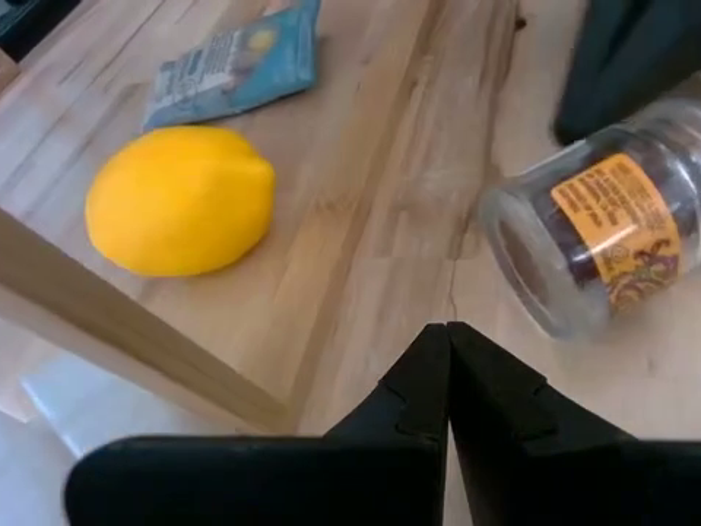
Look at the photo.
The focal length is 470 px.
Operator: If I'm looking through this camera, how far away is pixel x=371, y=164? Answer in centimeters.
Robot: Looks like 17.7cm.
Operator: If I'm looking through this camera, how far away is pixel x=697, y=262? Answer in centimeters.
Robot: Looks like 9.5cm.
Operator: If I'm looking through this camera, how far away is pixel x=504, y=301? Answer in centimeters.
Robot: Looks like 12.3cm.
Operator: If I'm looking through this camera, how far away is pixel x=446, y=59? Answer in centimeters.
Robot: Looks like 20.7cm.
